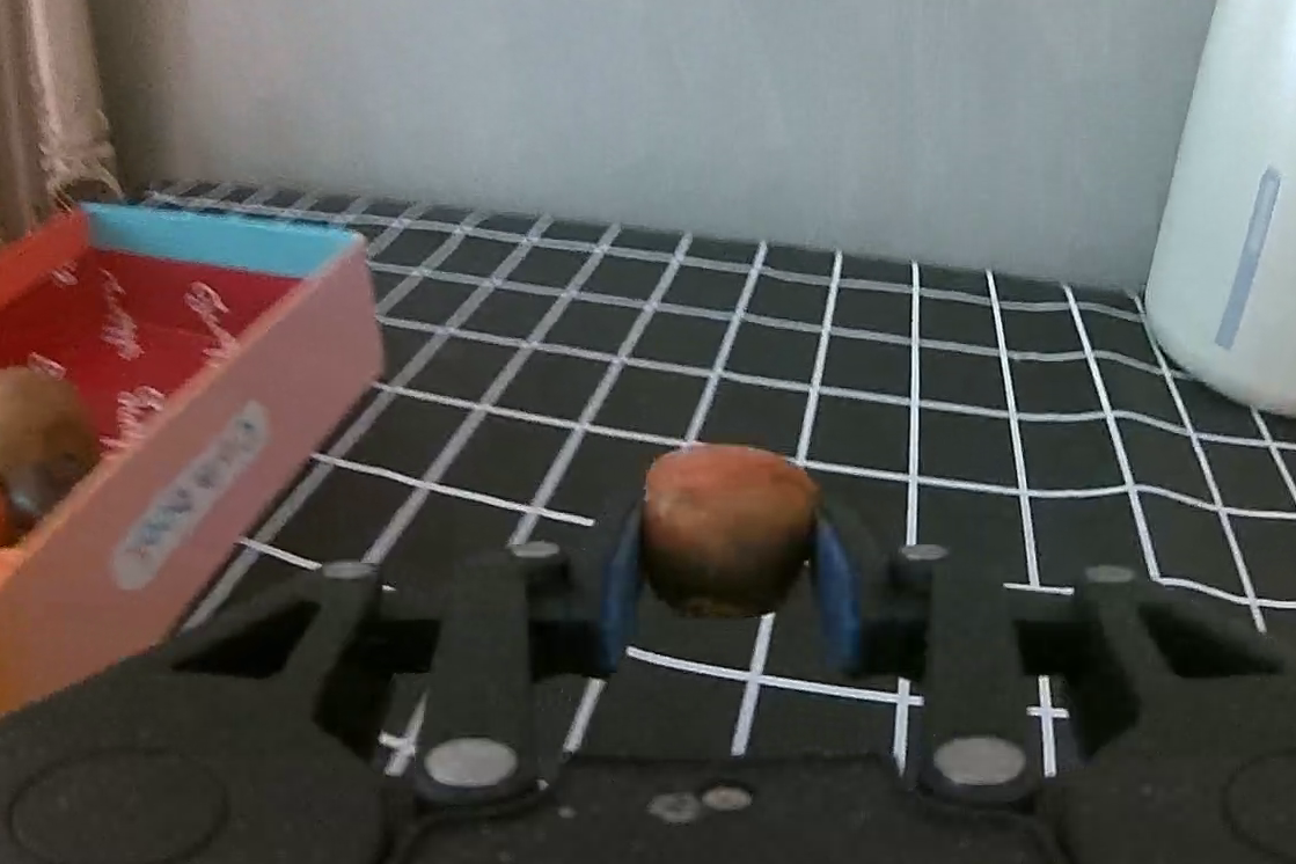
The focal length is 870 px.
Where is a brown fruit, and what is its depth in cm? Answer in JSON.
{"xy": [725, 531], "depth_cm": 11.9}
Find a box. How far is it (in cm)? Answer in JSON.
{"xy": [217, 322], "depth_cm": 31.3}
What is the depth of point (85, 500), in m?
0.156
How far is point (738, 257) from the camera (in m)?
0.418
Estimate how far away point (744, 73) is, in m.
0.423
